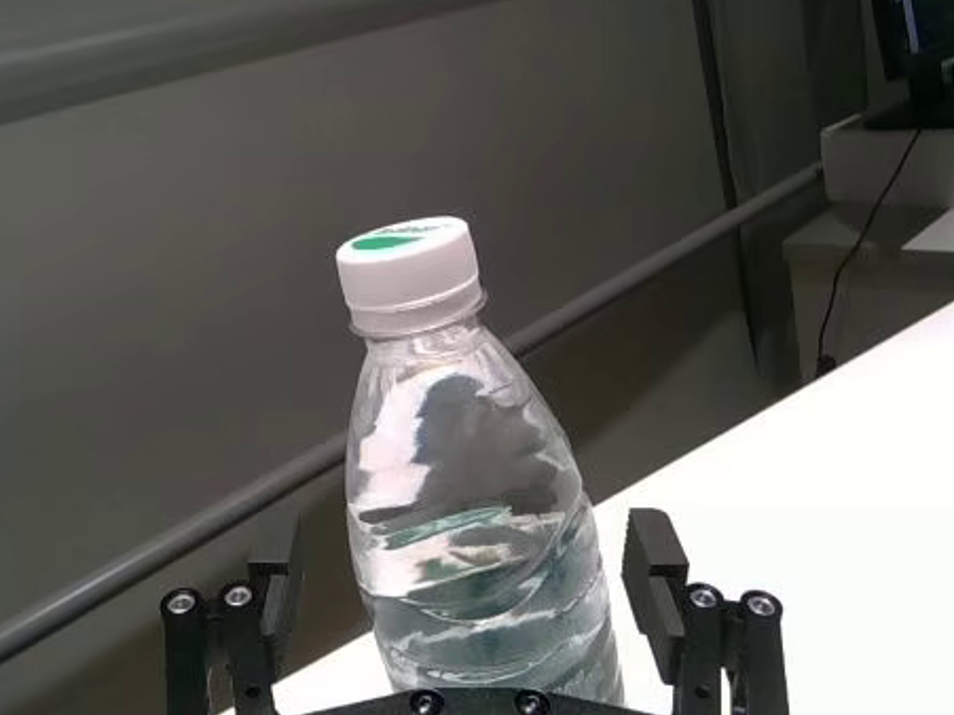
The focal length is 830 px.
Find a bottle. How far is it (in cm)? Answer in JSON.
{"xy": [468, 502], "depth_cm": 17.8}
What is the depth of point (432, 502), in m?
0.179
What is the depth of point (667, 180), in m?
1.174
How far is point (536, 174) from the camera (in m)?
1.016
